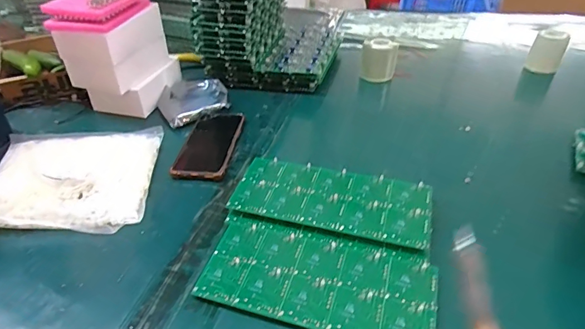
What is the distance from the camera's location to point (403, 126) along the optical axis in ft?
2.18

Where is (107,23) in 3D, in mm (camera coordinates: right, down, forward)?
(-278, -210, 604)

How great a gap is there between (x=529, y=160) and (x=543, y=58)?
1.011ft

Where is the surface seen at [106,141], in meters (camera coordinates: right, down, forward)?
(-0.279, -0.034, 0.593)

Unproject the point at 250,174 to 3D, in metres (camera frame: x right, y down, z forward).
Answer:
(-0.055, 0.014, 0.534)

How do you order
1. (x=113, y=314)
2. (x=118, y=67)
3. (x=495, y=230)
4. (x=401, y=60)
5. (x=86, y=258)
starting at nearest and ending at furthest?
1. (x=113, y=314)
2. (x=86, y=258)
3. (x=495, y=230)
4. (x=118, y=67)
5. (x=401, y=60)

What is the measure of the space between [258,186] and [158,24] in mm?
384

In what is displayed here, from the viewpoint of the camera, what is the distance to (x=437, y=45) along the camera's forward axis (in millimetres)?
943

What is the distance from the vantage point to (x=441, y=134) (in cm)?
64.1

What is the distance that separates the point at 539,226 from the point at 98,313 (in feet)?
1.58

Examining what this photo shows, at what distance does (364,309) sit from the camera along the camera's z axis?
15.20 inches

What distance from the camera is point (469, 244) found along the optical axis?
1.509 feet

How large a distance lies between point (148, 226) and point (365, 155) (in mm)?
313

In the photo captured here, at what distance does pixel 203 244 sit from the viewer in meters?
0.45

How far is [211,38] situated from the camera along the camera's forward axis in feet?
2.49

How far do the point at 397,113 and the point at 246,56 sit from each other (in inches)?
10.83

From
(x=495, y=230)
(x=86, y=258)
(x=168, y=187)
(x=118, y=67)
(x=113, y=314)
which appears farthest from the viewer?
(x=118, y=67)

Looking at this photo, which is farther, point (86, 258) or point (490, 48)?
point (490, 48)

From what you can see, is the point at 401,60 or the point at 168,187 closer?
the point at 168,187

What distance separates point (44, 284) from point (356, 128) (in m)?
0.48

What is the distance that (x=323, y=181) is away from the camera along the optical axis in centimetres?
52.3

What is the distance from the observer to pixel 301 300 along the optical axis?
0.39m

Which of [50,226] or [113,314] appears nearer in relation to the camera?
[113,314]
